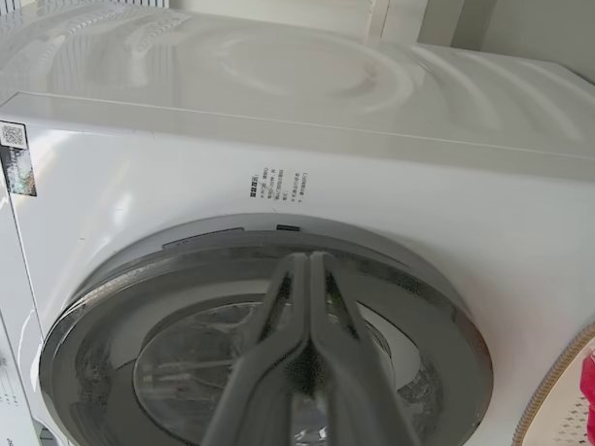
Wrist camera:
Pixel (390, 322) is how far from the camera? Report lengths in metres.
0.457 m.
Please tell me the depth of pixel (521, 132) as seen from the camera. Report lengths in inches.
20.1 in.
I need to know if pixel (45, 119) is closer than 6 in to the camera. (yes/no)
No.
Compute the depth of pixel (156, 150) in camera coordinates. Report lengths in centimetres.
39.8 cm.
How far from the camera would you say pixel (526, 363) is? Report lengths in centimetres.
54.4 cm.
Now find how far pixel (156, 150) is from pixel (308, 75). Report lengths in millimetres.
242 mm.
